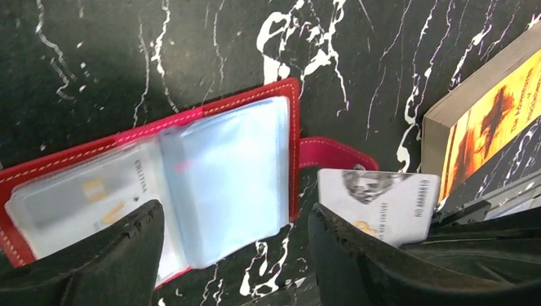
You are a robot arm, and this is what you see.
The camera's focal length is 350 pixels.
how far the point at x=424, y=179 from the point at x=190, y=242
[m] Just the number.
0.12
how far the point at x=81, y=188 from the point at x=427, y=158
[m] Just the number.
0.28
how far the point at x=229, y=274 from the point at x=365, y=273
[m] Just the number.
0.18
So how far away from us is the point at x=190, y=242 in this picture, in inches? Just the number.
8
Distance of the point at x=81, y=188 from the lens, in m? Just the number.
0.14
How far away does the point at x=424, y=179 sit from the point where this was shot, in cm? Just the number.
17
